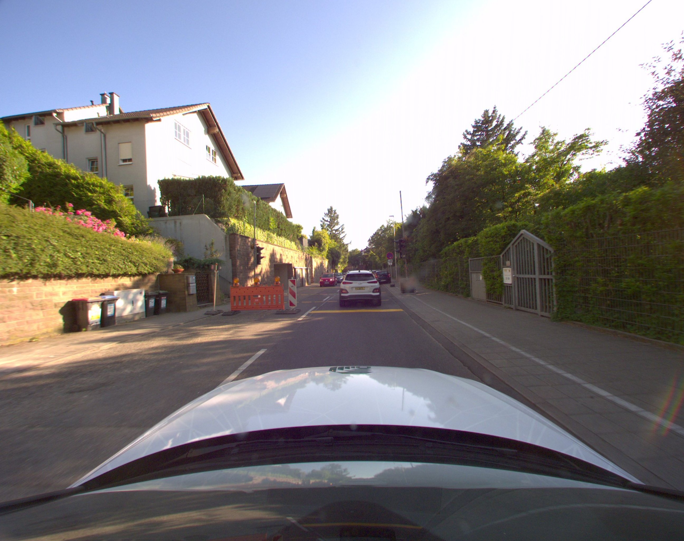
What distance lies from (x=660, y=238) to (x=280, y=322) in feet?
27.5

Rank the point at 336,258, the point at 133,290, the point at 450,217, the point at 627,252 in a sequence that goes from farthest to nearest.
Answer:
the point at 336,258, the point at 450,217, the point at 133,290, the point at 627,252

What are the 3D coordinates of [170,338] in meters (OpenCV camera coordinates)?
(-4.37, 1.69, 6.34)

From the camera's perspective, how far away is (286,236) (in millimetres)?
27724

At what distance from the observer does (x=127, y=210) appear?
42.3 feet

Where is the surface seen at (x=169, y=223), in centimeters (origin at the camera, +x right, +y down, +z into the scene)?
(-1059, -271, 1531)

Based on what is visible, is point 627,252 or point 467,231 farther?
point 467,231

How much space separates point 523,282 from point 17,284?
43.4 ft

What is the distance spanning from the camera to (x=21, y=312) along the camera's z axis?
244 inches

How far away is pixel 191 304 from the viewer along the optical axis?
36.0ft

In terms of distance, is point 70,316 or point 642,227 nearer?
point 642,227

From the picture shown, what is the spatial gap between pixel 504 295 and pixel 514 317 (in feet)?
5.96

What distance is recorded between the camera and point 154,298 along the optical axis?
9.73 m

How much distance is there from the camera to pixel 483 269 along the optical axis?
9.55 meters

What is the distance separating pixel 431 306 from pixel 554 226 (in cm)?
468

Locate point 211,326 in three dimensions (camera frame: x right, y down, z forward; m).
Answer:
(-4.02, 1.68, 7.62)

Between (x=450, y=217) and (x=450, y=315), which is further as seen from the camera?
(x=450, y=217)

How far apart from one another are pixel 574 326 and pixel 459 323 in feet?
7.56

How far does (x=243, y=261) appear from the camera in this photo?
1572 cm

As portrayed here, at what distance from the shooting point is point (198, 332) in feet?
22.5

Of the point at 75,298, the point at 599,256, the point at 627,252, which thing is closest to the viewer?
the point at 627,252

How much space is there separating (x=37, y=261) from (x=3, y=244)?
677 millimetres

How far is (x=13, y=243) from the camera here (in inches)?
232
